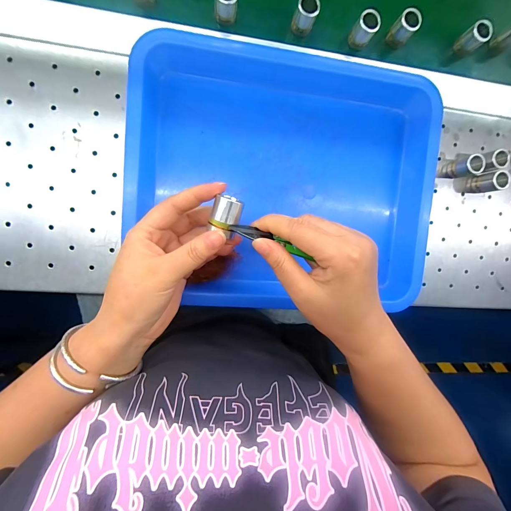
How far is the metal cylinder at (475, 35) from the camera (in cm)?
33.1
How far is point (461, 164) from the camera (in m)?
0.322
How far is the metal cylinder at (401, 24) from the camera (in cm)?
31.9
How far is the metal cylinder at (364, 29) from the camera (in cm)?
30.9
